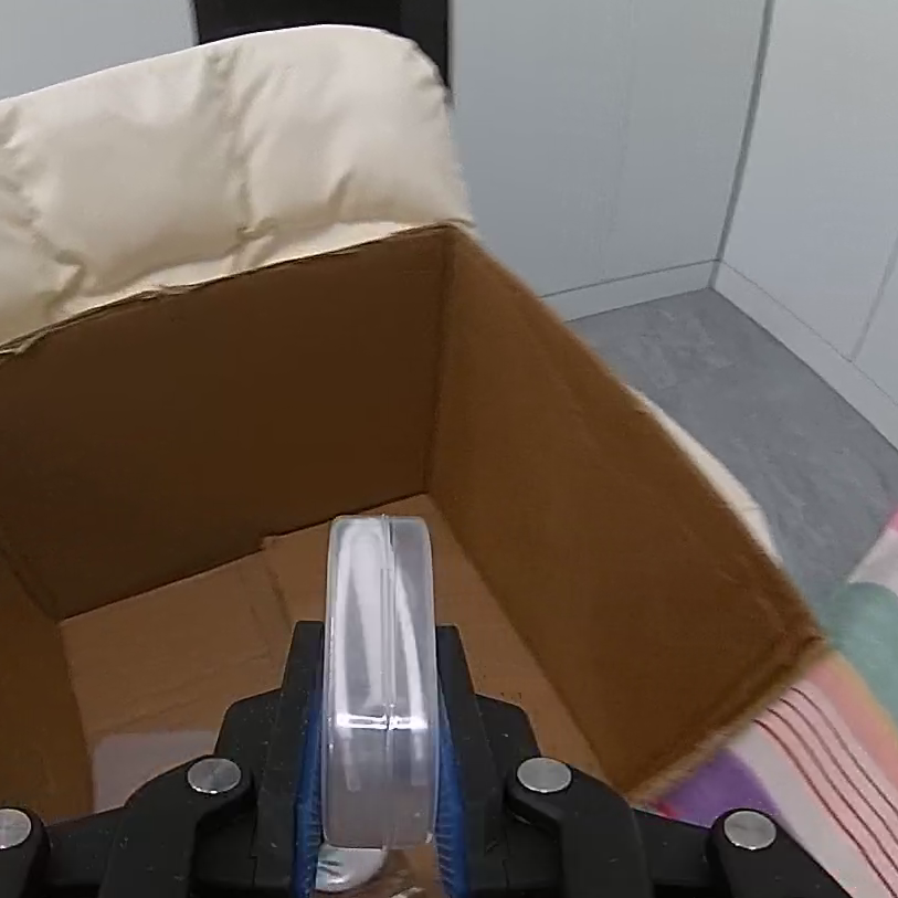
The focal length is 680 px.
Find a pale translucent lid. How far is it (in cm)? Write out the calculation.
Position in the image: (377, 698)
Opposite edges: (323, 682), (436, 682)
Span in the image = 436 - 323 = 113 px
Physical span ≈ 1.6 cm
Distance = focal length · physical span / span in the image = 680 · 1.6 / 113 = 9.6 cm
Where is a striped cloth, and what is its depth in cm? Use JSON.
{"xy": [887, 718], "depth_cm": 30.5}
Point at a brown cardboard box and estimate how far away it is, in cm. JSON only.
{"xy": [114, 498], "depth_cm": 36.8}
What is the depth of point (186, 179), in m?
0.460
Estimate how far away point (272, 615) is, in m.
0.426
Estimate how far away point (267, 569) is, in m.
0.447
